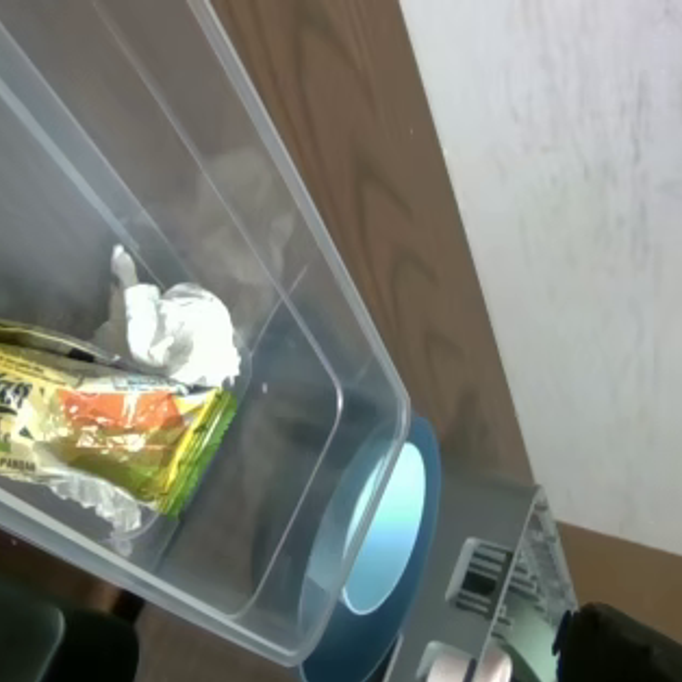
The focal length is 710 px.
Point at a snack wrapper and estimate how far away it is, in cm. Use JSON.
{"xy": [59, 420], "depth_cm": 26.1}
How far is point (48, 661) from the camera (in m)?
0.317
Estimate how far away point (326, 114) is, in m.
0.422
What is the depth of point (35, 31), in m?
0.254
